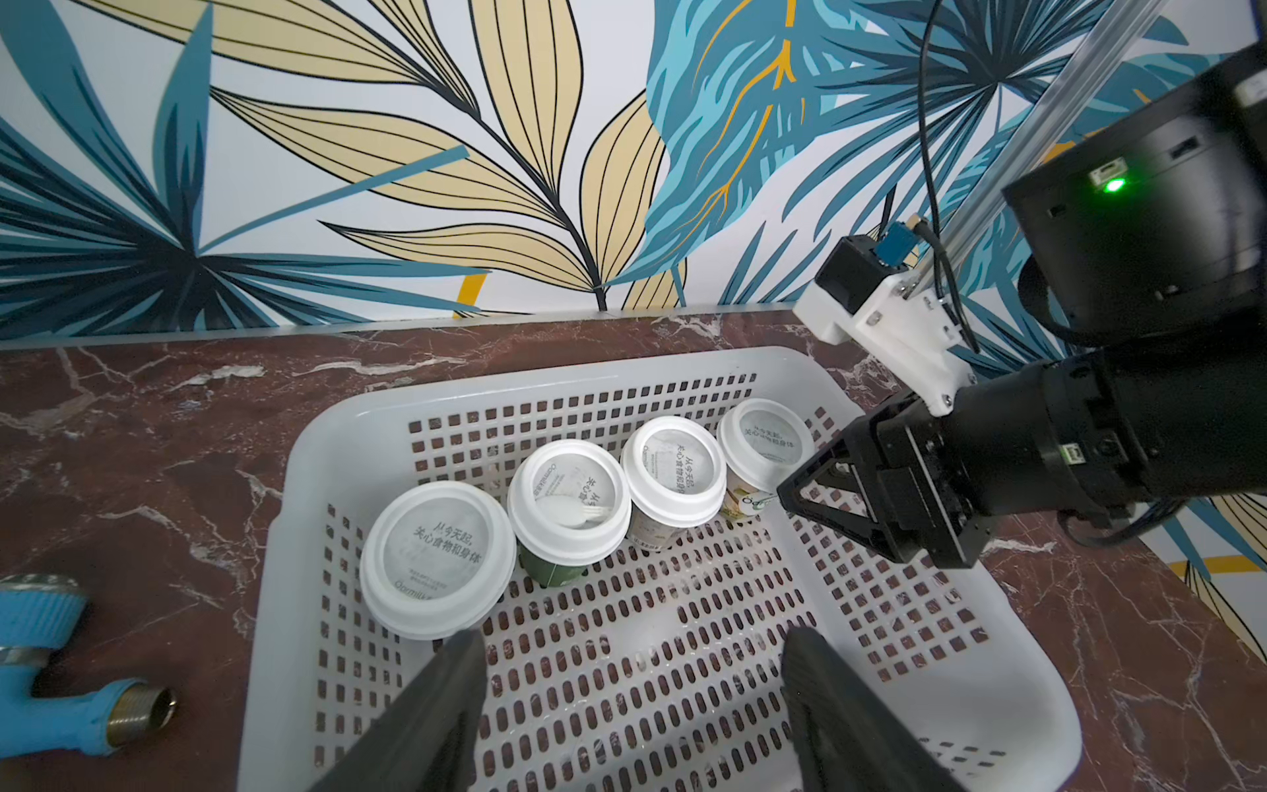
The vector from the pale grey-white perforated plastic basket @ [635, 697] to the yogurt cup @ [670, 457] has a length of 13.8 cm.
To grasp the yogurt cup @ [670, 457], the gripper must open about 6.1 cm.
